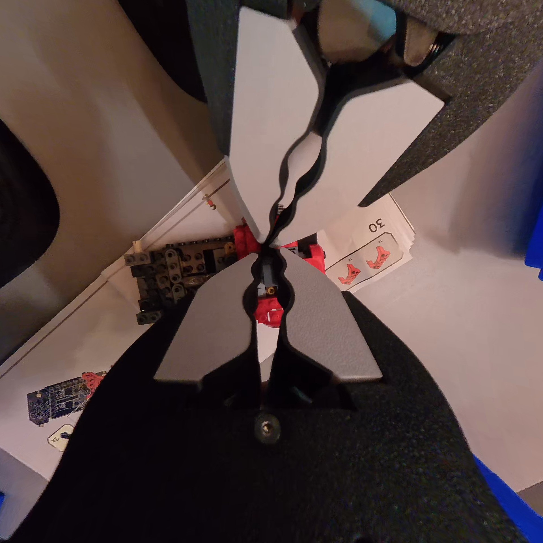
[request] the depth at the red-black lego model located at (182, 273)?
[reply] 160 millimeters.
[request] Find the real distance, not the image one, between point (503, 448) and point (83, 442).
[reply] 343 millimeters.
[request] Which sits closer to the camera, point (521, 483) or the open instruction booklet located at (379, 249), in this frame?
[reply] The open instruction booklet located at (379, 249).
[request] What is the depth value of point (163, 341)?
[reply] 74 millimeters.
[request] For point (83, 442) and point (532, 133), whose distance to the camera is larger?
[reply] Point (532, 133).
[request] So which is further, point (348, 331) or point (163, 92)?
[reply] Point (163, 92).
